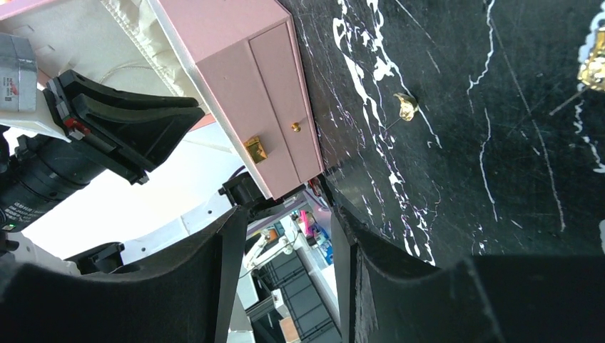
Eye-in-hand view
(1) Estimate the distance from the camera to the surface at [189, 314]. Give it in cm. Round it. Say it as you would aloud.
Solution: Seven centimetres
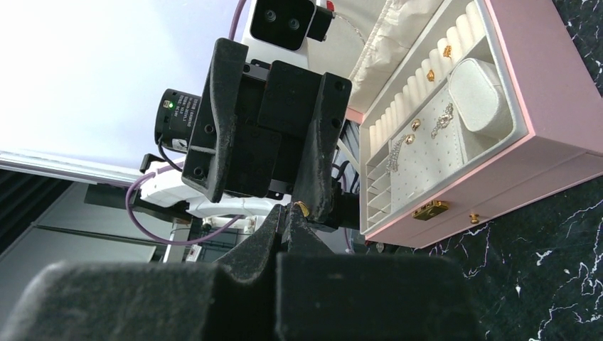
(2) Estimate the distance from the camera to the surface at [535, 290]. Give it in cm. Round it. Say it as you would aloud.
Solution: Twenty-four centimetres
